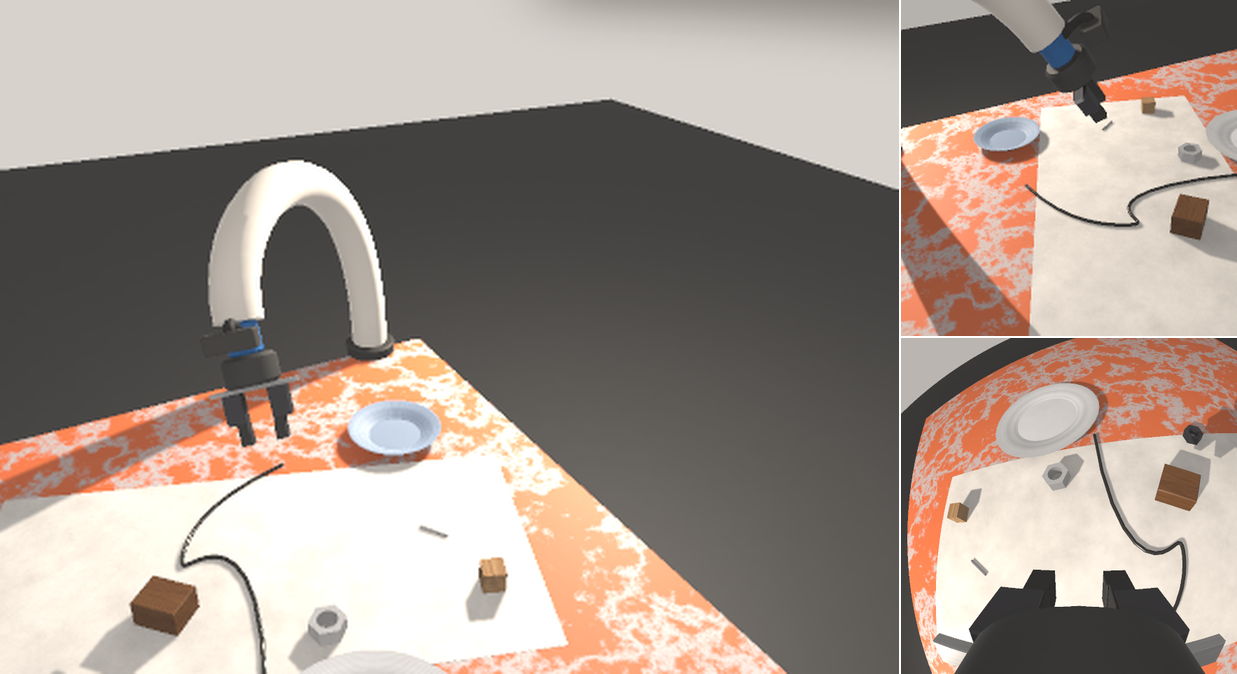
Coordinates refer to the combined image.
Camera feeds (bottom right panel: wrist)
Measured from the camera, the block at (x=1178, y=488) is 9.9 inches away.
The gap between the jaw tips and the plate is about 14.4 inches.
The gripper is lined up with the nut at (x=1054, y=471) once it moves 1.7 inches left and 3.4 inches up.
The approach depth from the fingertips to the nut at (x=1054, y=471) is about 8.7 inches.
